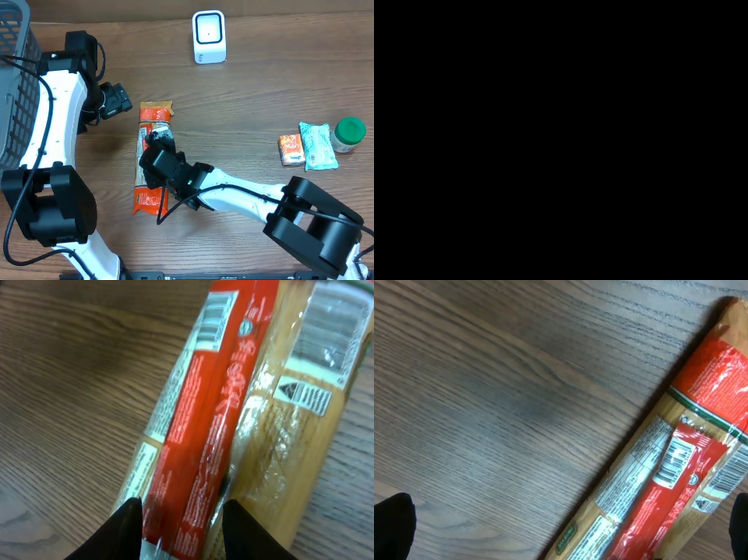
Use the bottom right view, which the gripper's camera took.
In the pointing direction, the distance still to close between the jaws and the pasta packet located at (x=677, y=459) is 8.6cm.
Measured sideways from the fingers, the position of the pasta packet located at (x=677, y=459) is 7.0cm right.
